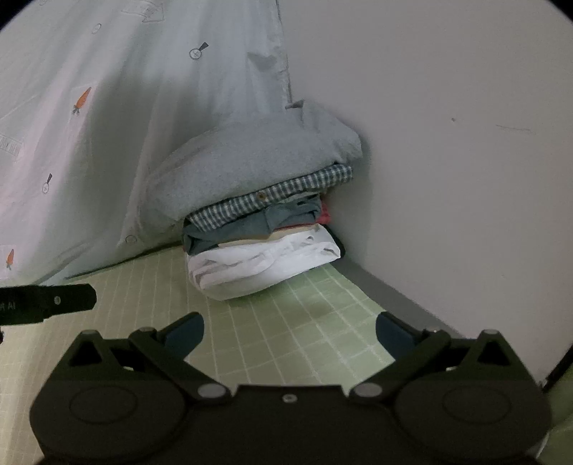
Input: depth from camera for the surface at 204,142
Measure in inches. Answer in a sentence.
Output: I'd estimate 17.0 inches.
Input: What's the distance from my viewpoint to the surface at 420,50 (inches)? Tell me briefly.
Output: Roughly 9.6 inches.
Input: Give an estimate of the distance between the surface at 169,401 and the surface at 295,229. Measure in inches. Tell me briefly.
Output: About 15.1 inches apart.
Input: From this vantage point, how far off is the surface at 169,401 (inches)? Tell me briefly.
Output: Around 1.9 inches.
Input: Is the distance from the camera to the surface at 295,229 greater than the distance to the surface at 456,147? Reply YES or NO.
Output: YES.
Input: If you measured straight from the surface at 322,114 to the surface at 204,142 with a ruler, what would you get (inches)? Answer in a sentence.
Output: That's roughly 8.7 inches.
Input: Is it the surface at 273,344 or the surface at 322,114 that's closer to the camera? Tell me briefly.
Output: The surface at 273,344, by the look of it.
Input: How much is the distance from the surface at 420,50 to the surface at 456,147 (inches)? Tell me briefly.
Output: Roughly 5.5 inches in a straight line.
